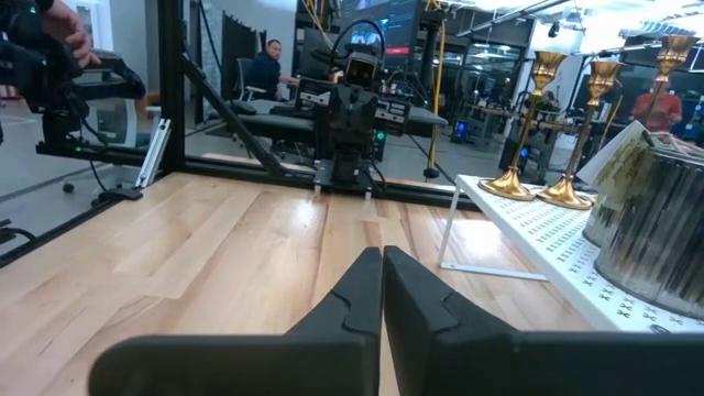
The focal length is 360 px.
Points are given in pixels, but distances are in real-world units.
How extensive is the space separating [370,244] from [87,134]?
2.275 ft

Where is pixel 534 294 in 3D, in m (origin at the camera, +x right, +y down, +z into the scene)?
(0.249, 0.127, 0.482)

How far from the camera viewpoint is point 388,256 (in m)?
0.097

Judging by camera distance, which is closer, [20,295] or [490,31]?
[20,295]

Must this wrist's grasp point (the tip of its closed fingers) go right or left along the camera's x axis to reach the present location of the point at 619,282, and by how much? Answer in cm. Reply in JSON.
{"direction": "right", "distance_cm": 17.0}

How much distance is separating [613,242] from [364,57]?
441mm

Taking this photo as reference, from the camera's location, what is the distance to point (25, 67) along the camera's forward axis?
66.7cm

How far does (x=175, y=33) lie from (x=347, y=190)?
44.2cm

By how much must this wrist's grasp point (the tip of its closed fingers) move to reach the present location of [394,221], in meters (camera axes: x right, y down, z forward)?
(0.071, 0.021, 0.551)

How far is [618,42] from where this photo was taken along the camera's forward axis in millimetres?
4042

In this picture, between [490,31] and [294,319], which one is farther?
[490,31]

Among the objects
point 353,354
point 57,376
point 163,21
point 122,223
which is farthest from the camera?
point 163,21

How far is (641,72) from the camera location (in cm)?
391.8

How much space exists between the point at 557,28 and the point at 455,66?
1209 mm

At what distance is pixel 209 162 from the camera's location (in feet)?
2.575

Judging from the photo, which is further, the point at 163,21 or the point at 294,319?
the point at 163,21

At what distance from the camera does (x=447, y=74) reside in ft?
15.380

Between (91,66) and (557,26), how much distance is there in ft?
16.114

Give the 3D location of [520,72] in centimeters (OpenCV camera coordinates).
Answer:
(213.2, -159.9, 443.6)

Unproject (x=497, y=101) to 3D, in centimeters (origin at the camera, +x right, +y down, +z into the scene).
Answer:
(191.3, -127.5, 461.3)

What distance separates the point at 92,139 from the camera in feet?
2.596

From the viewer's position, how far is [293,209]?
64.5 cm

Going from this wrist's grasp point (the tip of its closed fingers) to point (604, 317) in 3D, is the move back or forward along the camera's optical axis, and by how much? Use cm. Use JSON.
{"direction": "forward", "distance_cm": 9.6}

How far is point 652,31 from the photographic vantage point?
3.870 metres

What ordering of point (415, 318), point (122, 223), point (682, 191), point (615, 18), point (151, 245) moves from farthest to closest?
point (615, 18) → point (122, 223) → point (151, 245) → point (682, 191) → point (415, 318)

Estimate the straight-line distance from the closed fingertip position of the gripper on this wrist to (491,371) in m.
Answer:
0.068

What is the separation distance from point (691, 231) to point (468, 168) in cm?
391.3
